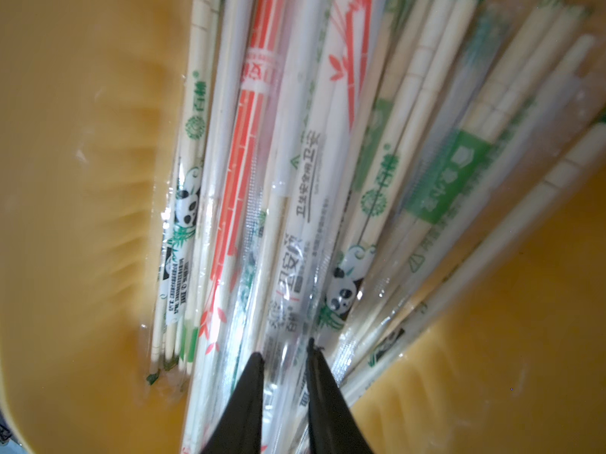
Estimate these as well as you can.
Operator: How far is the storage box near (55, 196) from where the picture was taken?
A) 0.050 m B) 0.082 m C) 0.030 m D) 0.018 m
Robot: B
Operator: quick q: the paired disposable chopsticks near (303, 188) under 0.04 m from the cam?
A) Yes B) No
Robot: B
